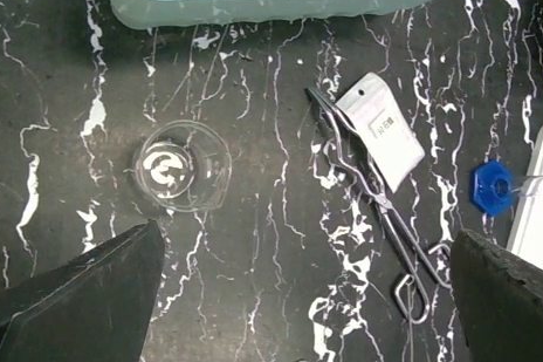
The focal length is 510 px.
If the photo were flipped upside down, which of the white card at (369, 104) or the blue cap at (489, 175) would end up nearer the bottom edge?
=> The white card
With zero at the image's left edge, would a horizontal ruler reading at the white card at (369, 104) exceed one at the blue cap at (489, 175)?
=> No
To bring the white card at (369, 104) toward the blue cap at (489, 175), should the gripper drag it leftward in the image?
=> No
